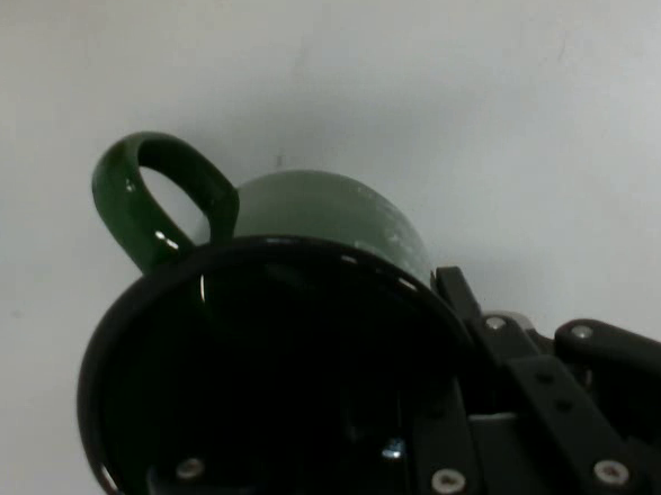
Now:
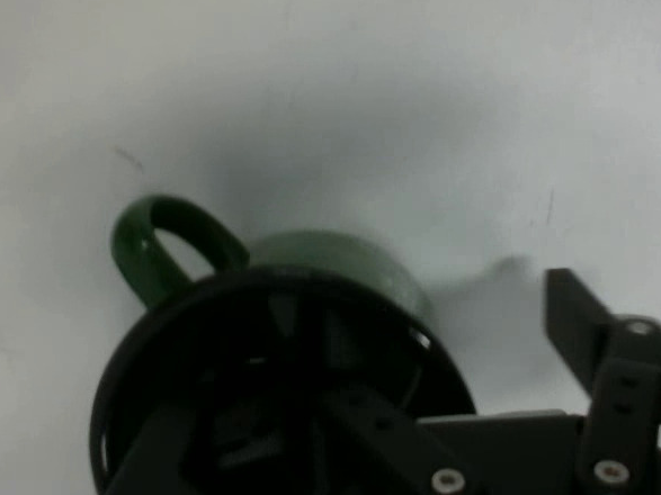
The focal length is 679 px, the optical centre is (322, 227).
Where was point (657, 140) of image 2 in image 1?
out of view
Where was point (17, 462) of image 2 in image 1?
[102, 236]
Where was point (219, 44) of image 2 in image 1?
out of view
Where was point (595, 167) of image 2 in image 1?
[600, 4]
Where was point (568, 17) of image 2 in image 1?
out of view
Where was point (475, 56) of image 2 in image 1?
out of view
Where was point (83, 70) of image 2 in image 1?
out of view
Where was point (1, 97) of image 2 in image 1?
out of view
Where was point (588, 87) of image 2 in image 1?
out of view
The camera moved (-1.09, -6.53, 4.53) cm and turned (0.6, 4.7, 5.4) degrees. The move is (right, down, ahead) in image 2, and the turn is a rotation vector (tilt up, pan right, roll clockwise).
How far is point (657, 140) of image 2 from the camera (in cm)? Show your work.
In image 1: out of view, so can't triangulate
Depth by eye ≈ 19.8 cm
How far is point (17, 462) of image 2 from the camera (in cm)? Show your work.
In image 1: (102, 236)
Lens distortion: small
With the camera's turn undone = (102, 236) rotated by (-0.6, -4.7, -5.4) degrees = (41, 267)
Shift in y = 267 − 462 = -195 px
Pixels from centre = 267 − 227 = 40 px
Depth = (focal length × move down − pixels from centre × move ahead) / shift = (679 × (-6.53) − 40 × 4.53) / (-195) = (-4433.87 − 181.2) / (-195) = -4615.07 / (-195) = 23.7 cm
